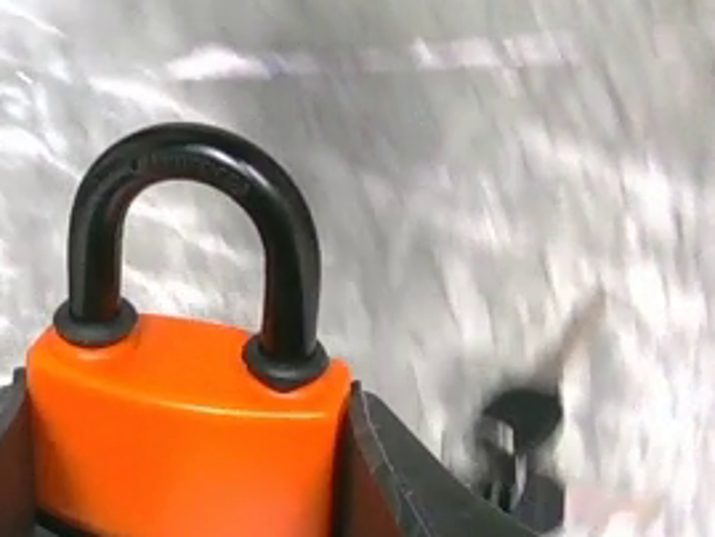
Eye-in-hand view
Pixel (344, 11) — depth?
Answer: Roughly 11.0 inches from the viewpoint.
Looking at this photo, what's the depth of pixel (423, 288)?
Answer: Maybe 11.4 inches.
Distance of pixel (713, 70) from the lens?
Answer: Looks like 11.9 inches.
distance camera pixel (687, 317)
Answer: 12.0 inches from the camera.
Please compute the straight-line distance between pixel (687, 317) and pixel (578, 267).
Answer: Roughly 1.4 inches in a straight line.
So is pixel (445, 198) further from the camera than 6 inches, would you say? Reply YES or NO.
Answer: YES.
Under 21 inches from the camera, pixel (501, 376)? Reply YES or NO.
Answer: YES.
